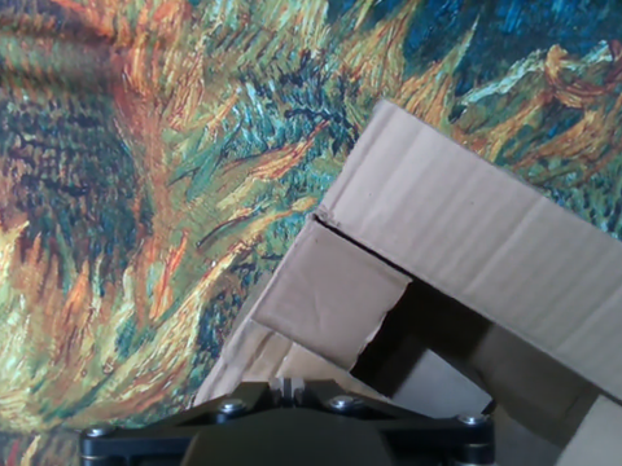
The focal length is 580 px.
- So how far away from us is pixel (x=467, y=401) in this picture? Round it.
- 32 cm.
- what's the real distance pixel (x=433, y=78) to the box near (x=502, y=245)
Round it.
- 18 cm.
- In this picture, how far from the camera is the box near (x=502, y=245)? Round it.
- 23 cm.
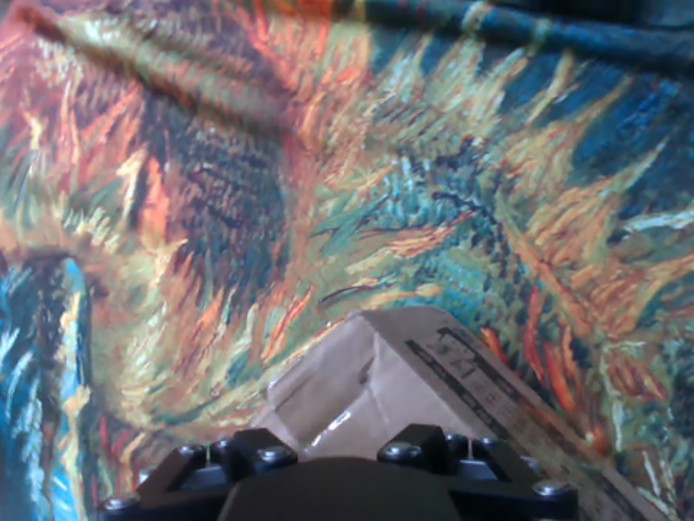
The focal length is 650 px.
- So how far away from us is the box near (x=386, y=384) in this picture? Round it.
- 27 cm.
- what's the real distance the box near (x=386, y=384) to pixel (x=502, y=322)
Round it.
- 15 cm.
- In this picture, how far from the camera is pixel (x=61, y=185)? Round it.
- 53 cm.
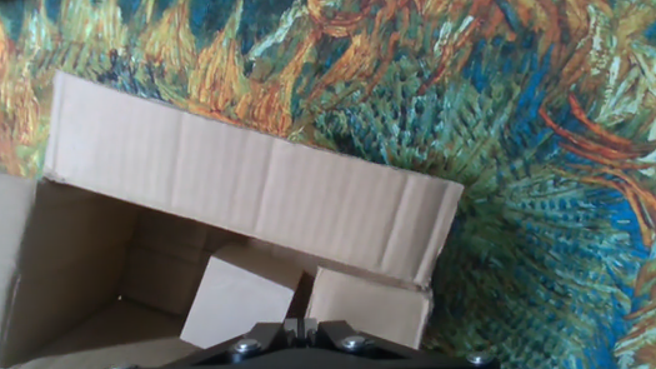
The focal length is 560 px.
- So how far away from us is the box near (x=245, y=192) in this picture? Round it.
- 27 cm.
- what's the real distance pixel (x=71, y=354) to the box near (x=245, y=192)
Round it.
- 16 cm.
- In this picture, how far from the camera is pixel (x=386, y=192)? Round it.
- 26 cm.
